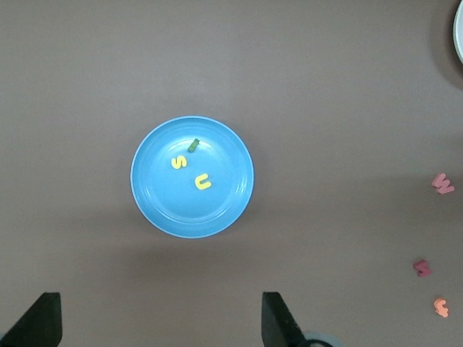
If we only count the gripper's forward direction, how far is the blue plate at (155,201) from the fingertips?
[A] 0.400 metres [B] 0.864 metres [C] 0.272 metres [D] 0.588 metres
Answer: A
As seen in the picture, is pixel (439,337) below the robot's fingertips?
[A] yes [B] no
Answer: A
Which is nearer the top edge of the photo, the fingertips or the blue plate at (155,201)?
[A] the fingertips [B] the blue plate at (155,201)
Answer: B
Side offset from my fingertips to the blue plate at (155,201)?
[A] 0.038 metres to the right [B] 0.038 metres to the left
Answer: B
